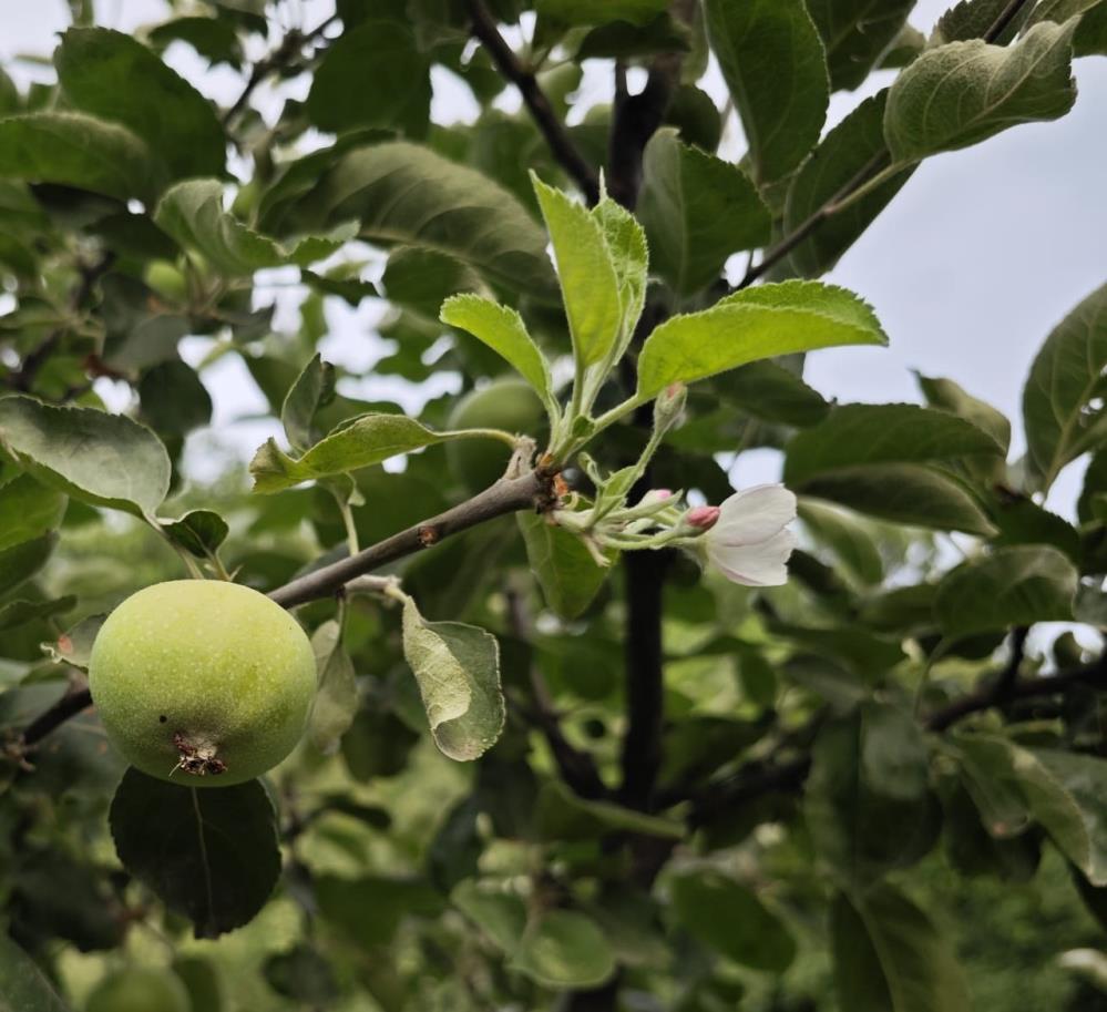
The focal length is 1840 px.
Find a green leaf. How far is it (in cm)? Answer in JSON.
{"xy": [421, 211], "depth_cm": 53.5}
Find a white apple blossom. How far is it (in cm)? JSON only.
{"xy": [749, 534], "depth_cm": 39.4}
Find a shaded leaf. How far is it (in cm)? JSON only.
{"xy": [754, 333], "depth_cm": 37.4}
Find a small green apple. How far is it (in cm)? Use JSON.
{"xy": [202, 682], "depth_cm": 37.4}
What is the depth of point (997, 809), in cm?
53.2
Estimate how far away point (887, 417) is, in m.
0.534
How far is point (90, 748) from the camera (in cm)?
49.5
